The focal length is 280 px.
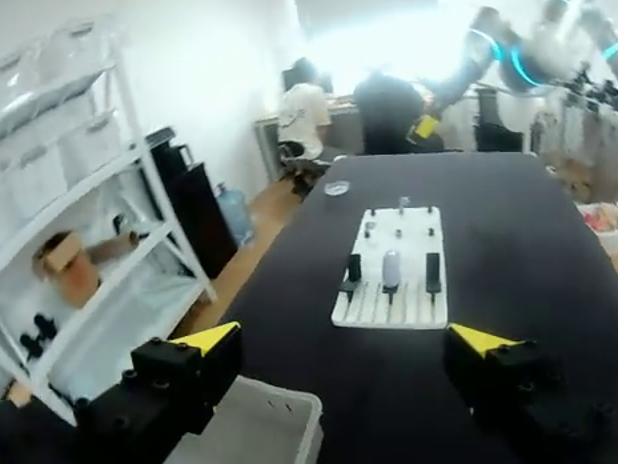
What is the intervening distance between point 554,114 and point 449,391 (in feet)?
9.261

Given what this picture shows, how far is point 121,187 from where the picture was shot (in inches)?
57.65

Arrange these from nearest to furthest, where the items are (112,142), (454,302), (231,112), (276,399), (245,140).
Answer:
(276,399) < (454,302) < (112,142) < (231,112) < (245,140)

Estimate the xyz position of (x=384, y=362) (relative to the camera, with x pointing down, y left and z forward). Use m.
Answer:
(0.157, -0.087, 0.303)

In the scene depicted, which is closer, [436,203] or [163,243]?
[436,203]

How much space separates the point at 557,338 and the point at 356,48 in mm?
2973

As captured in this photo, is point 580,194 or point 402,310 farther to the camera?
point 580,194

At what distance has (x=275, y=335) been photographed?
386 mm

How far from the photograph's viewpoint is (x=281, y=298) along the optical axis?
45.0 centimetres

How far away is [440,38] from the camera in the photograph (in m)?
2.000

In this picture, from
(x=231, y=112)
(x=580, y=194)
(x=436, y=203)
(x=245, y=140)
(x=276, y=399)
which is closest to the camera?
(x=276, y=399)

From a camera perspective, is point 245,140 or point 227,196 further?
point 245,140

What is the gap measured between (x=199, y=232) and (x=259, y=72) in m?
1.829

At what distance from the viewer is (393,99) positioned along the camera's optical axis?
1.573 metres

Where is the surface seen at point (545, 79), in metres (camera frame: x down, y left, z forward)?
(-0.283, -0.424, 0.317)

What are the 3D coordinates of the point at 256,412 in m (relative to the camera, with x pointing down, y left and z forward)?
(0.208, 0.067, 0.273)

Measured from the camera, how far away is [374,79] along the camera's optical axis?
158.1cm

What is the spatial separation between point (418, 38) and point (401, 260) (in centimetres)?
268.5

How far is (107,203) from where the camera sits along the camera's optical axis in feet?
4.632

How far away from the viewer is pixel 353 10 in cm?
215.9

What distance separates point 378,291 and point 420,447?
0.766 ft

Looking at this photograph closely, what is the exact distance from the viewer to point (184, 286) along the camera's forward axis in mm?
1574

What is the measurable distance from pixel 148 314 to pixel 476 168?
1.738 meters
